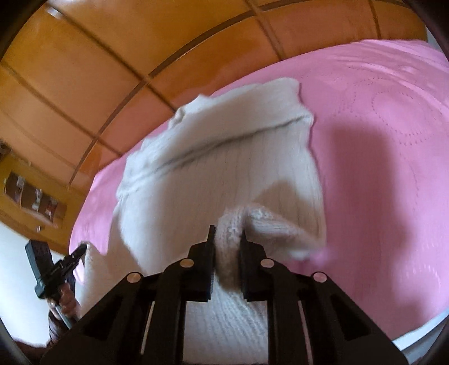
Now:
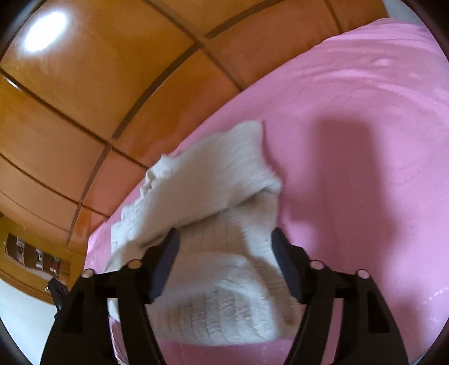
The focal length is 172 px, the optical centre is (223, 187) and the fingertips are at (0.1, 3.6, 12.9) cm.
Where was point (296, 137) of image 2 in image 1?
[326, 96]
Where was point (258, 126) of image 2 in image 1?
[296, 82]
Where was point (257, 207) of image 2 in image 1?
[292, 132]
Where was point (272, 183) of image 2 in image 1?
[306, 115]
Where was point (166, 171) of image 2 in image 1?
[201, 107]
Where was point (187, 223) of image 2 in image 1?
[222, 140]
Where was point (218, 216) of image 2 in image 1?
[254, 135]
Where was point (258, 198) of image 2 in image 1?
[293, 125]
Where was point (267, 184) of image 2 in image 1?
[302, 114]
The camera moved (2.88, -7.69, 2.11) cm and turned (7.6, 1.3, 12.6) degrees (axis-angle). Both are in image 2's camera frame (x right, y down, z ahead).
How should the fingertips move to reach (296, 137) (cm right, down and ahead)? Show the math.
Same point in image 1: (326, 96)
Lens distortion: too large to triangulate
Depth by eye ≈ 20.7 cm
Right of the camera ≈ 9.6 cm
Down from the camera ≈ -6.7 cm
From the fingertips = (right, down, depth) - fingertips = (9.6, -6.7, 20.7) - (0.1, 3.6, 12.9) = (9.5, -10.3, 7.8) cm
Is that point where the fingertips would close? no
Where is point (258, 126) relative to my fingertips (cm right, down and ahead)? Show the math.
Same point in image 1: (296, 82)
Lens distortion: too large to triangulate
Depth by eye ≈ 25.2 cm
Right of the camera ≈ 5.3 cm
Down from the camera ≈ -9.5 cm
From the fingertips = (right, down, depth) - fingertips = (5.3, -9.5, 25.2) - (0.1, 3.6, 12.9) = (5.2, -13.1, 12.3) cm
Is that point where the fingertips would close? no
